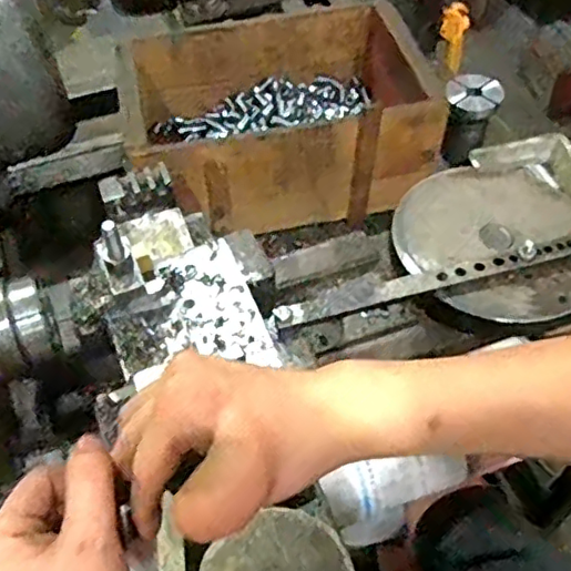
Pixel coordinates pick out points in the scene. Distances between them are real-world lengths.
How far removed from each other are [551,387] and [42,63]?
23.27 inches

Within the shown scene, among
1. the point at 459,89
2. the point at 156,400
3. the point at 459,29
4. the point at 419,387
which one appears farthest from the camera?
the point at 459,29

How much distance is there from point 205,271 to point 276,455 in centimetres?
27.4

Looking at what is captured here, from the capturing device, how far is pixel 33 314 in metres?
0.444

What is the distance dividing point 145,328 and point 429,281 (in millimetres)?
251

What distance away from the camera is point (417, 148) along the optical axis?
2.515 feet

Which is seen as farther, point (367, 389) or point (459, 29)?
point (459, 29)

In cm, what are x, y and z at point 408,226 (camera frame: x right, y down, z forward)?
(11.6, -5.6, 62.8)

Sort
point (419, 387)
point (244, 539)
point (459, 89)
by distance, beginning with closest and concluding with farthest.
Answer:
point (419, 387) < point (244, 539) < point (459, 89)

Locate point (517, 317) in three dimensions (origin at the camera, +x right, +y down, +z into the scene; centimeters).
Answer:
(19.7, 2.8, 56.9)

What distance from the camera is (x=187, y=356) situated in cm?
29.0

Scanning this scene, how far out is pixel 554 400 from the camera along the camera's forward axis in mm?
309

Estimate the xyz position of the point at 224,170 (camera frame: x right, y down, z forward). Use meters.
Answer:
(-0.068, -0.128, 0.724)

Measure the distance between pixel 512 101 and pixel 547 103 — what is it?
0.103 metres

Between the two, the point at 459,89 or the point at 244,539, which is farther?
the point at 459,89

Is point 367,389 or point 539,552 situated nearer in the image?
point 367,389

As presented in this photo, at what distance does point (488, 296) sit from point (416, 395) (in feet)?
0.976

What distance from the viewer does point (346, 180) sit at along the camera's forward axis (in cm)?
77.8

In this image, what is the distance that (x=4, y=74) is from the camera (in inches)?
25.47

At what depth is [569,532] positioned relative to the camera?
0.612 meters

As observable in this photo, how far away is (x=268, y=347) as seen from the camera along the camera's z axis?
0.483 metres

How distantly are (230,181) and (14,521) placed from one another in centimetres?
51.2

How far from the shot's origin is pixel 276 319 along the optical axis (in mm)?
554
